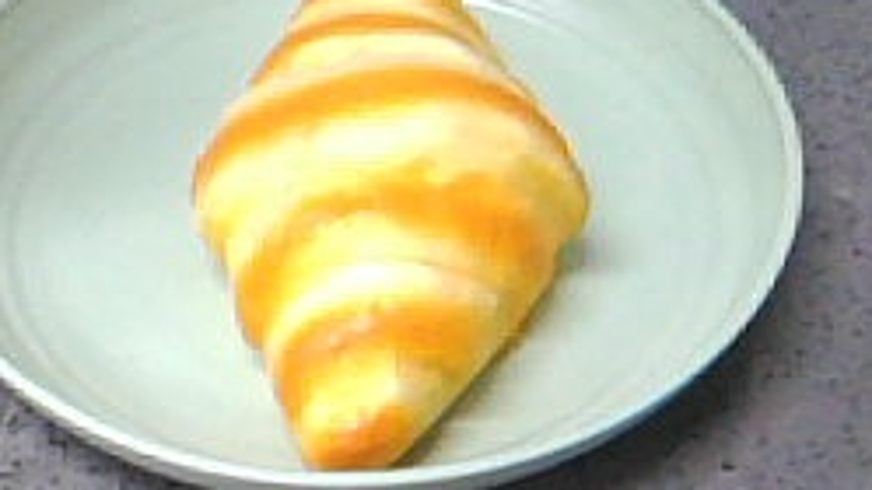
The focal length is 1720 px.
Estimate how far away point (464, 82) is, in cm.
35.1
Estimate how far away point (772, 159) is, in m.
0.377
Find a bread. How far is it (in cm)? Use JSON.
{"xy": [393, 197], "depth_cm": 34.4}
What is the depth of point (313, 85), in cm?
35.8
